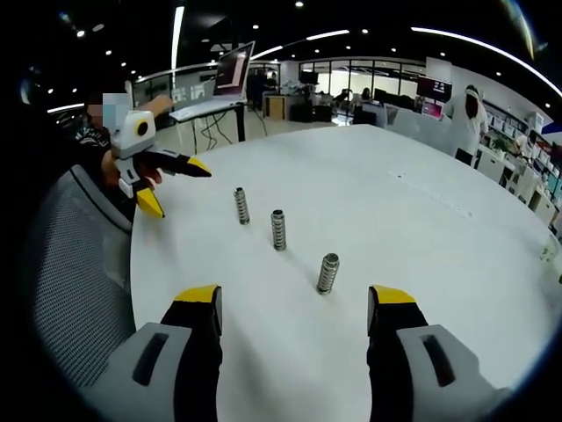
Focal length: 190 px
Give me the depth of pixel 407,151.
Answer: Looks like 24.3 inches.
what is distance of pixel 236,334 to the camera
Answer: Looks like 5.7 inches.
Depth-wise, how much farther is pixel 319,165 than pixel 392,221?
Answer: Pixel 319,165 is 7.2 inches farther back.
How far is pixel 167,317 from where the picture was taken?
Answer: Around 2.4 inches.
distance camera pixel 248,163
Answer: About 18.7 inches.
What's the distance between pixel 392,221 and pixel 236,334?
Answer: approx 10.9 inches
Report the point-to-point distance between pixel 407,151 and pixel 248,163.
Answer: Looks like 24.2 inches.
